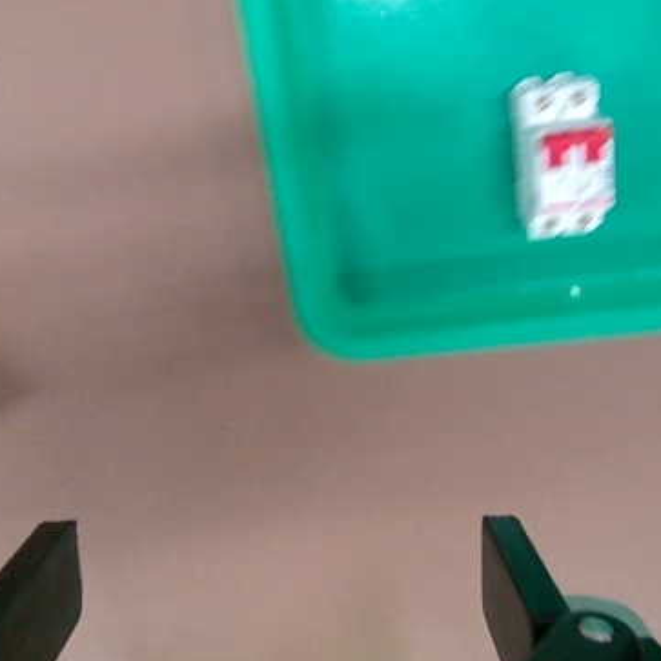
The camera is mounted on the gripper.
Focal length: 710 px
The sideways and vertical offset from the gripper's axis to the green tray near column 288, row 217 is 1 cm to the left and 6 cm up.
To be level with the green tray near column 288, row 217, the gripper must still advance 25 cm.
